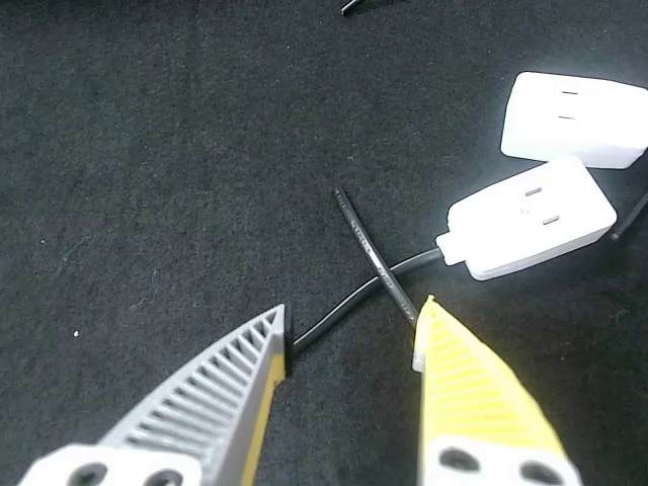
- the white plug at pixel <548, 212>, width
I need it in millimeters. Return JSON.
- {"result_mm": 31}
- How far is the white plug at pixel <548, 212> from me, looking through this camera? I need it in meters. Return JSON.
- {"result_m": 0.158}
